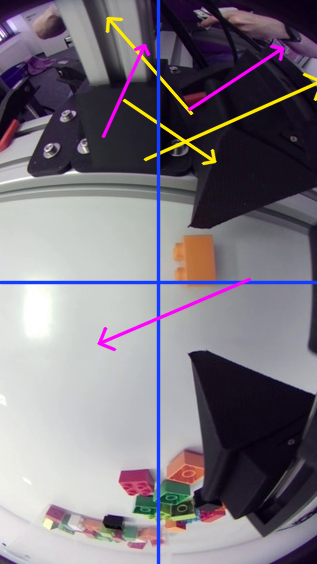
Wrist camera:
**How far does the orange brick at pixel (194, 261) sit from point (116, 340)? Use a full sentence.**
Point (116, 340) and the orange brick at pixel (194, 261) sit about 85 mm from each other.

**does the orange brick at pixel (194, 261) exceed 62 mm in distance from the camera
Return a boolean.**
true

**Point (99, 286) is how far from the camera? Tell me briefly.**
Point (99, 286) is at a depth of 153 mm.

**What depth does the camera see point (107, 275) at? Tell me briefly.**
The camera's distance to point (107, 275) comes out to 153 mm.

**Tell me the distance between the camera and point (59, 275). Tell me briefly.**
From the lens, point (59, 275) is about 156 mm away.

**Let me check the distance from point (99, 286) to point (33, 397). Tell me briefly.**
From point (99, 286) to point (33, 397) it is 138 mm.

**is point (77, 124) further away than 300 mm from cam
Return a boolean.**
false

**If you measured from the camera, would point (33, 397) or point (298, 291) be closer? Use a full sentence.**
In the depth comparison of point (33, 397) and point (298, 291), the closer one is point (298, 291).

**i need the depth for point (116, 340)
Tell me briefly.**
The camera sees point (116, 340) at a depth of 153 mm.

